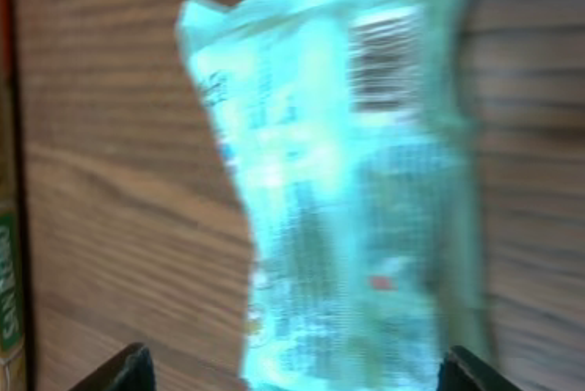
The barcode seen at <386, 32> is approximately 0.6 inches in width.
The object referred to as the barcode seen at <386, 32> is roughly 1.0 inches long.
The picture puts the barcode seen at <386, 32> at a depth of 4.8 inches.
